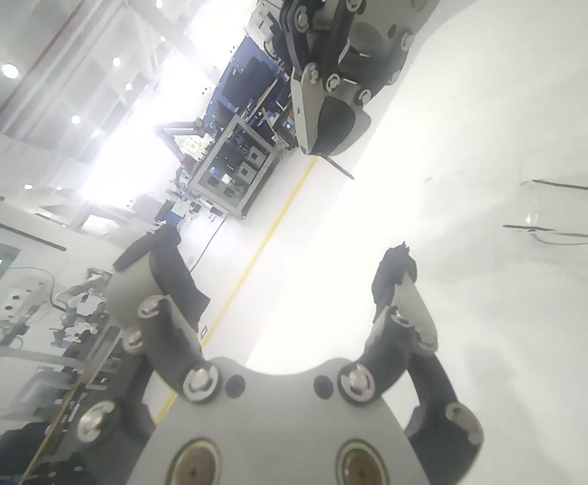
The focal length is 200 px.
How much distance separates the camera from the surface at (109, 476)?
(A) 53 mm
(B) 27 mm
A
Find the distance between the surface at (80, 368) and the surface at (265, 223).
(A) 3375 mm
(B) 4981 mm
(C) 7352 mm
A
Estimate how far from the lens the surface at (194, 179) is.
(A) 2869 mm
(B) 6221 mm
A
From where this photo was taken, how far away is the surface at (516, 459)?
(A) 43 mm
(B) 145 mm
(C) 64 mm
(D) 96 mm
B
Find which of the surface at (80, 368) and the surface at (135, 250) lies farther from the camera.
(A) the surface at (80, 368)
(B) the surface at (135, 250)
A
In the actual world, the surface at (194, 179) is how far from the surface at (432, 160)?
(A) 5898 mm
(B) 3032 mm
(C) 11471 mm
B
